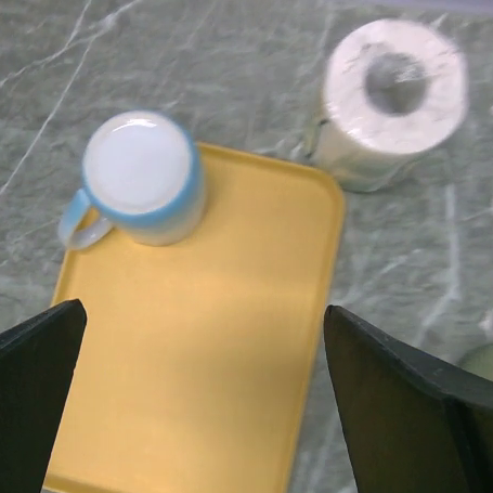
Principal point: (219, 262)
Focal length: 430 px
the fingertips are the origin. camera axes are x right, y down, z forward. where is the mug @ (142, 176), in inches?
(-1.8, -3.0, 5.3)
